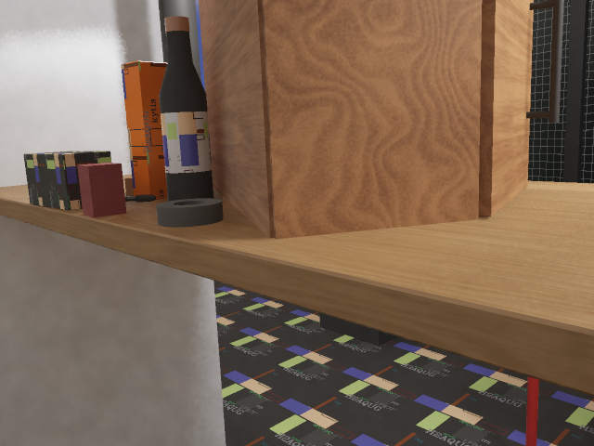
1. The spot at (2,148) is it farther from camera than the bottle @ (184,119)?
Yes.
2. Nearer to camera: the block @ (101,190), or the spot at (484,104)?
The spot at (484,104).
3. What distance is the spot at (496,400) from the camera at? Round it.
~1.89 m.
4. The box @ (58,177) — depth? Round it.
~0.67 m.
